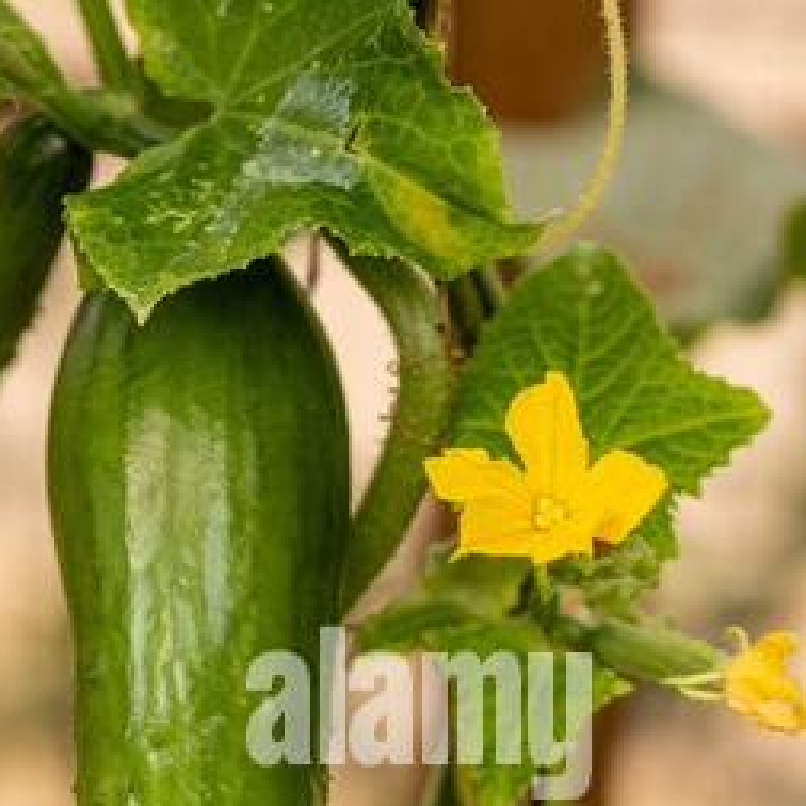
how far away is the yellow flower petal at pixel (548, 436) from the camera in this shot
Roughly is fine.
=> Maybe 70 centimeters.
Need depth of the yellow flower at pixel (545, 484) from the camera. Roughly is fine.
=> It's 70 centimeters away.
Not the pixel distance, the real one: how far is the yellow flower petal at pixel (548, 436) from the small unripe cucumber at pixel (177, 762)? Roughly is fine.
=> It comes to 8 centimeters.
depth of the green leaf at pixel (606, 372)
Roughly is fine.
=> The depth is 73 centimeters.
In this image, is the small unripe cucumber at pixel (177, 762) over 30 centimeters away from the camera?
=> Yes
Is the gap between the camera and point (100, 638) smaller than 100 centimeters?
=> Yes
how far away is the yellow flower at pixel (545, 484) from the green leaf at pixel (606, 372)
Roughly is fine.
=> approx 4 centimeters
